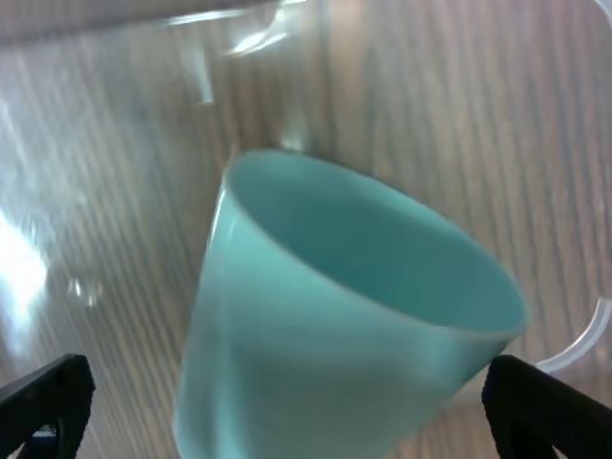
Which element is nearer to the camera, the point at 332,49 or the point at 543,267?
the point at 332,49

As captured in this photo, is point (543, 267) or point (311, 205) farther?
point (543, 267)

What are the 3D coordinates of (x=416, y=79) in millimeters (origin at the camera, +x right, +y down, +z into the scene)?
(36, -49, 136)

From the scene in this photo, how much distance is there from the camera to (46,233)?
0.439 ft

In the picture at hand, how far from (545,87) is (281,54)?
0.090m

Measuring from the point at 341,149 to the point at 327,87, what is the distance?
21mm

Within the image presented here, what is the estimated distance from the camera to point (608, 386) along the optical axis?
18.7cm

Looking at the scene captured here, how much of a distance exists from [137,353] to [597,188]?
0.181 meters

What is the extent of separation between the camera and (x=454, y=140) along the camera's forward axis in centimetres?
14.4

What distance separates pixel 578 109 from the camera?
147 mm

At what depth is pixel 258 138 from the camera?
135 millimetres

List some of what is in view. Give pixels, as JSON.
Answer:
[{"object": "tilted teal cup", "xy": [338, 318]}]

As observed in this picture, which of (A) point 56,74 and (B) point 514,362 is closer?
(B) point 514,362

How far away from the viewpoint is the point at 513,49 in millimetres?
138

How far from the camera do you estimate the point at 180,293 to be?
0.147m

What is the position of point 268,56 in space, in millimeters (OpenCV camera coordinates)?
(-12, -54, 128)

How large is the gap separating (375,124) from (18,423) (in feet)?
0.401

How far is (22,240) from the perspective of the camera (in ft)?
0.437
